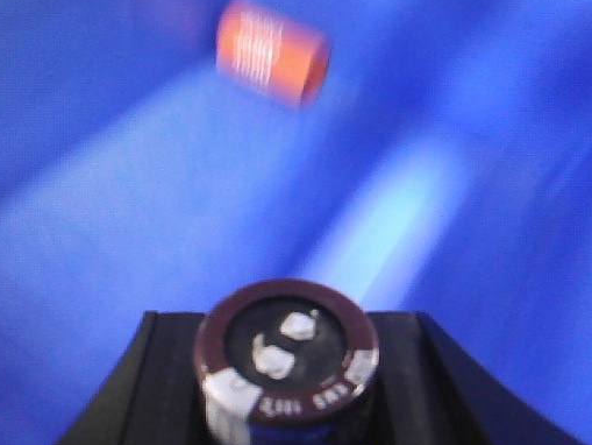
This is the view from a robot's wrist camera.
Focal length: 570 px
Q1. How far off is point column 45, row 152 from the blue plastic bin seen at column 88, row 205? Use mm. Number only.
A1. 44

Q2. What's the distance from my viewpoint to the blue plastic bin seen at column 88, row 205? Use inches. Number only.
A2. 14.3

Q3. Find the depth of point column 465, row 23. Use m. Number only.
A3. 0.410

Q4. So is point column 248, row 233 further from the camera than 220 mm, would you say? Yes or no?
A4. yes

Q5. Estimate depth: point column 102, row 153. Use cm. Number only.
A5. 39.4

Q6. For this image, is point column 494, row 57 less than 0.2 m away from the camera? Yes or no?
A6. no

